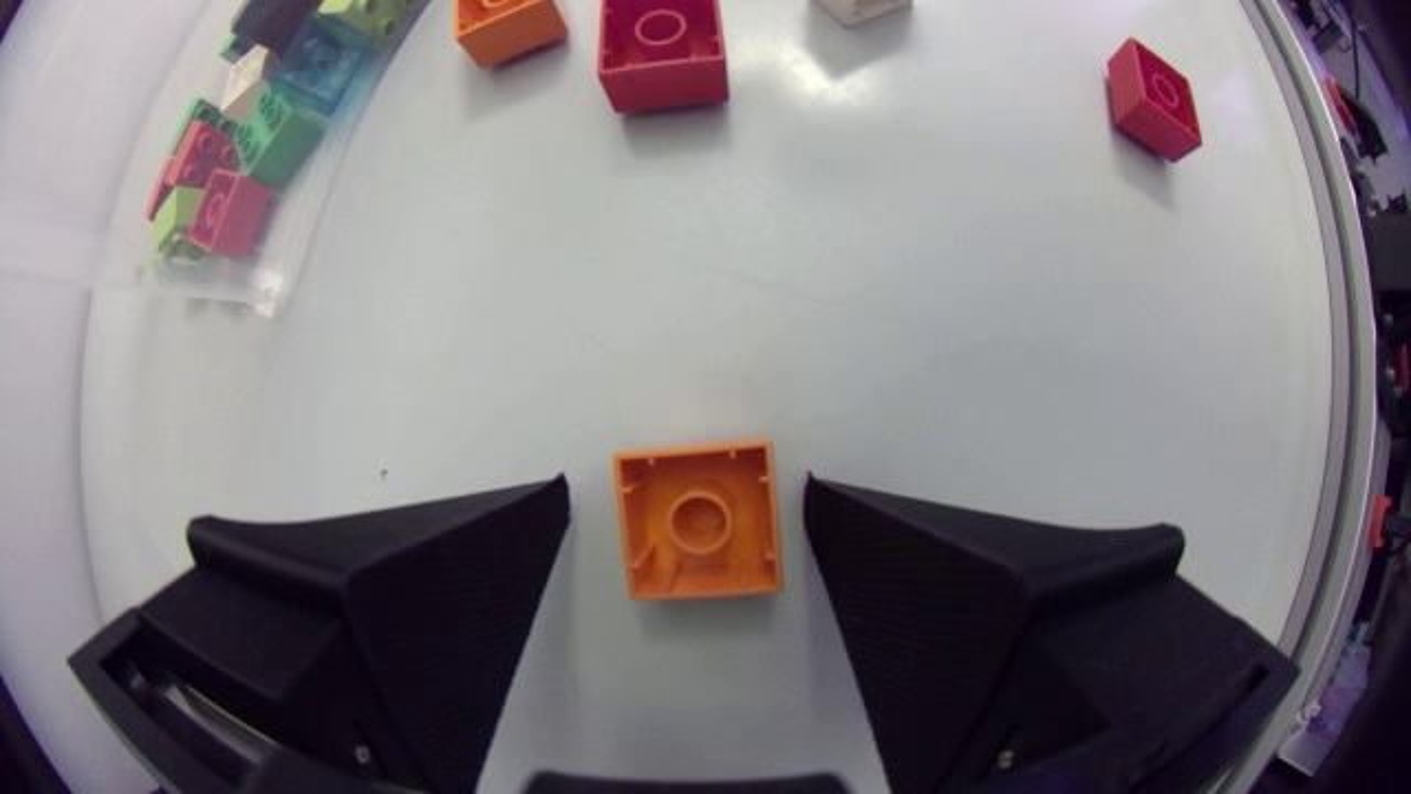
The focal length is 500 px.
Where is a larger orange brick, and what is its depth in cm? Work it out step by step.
Location: (697, 510)
Edge pixels: (623, 528), (777, 515)
Size in the image = √((777 - 623)² + (528 - 515)²) = 155 px
Physical size ≈ 3.2 cm
Depth = focal length × physical size / size in the image = 500 × 3.2 / 155 = 10.3 cm
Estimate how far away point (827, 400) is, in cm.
11.6
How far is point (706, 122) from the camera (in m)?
0.126
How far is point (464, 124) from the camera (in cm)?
13.7
